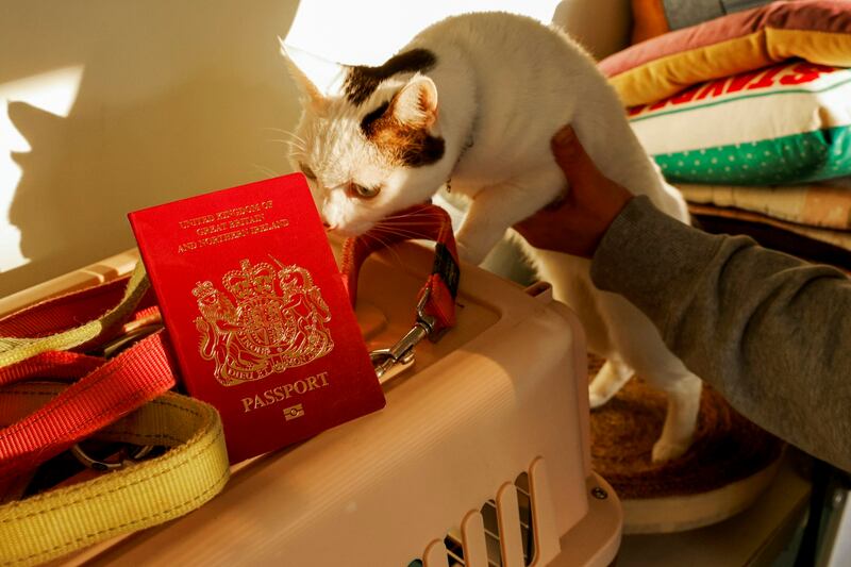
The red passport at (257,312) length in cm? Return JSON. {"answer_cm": 12.4}
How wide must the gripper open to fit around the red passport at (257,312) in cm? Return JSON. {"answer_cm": 8.5}
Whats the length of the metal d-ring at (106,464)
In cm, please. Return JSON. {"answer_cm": 3.5}
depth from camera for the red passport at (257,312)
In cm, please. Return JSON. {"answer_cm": 40.5}
